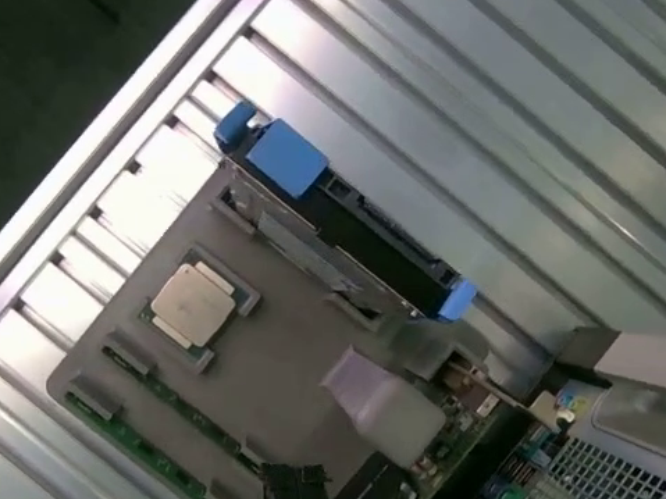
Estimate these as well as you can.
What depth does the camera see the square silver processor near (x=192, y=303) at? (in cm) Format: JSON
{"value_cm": 34.3}
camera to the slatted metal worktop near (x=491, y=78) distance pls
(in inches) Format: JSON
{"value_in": 14.8}
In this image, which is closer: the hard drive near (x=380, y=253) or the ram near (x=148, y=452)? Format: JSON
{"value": "hard drive"}
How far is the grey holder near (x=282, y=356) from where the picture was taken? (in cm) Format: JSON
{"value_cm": 35.8}
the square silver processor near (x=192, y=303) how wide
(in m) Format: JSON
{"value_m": 0.044}
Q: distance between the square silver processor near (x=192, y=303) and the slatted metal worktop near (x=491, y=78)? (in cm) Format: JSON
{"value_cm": 25.6}
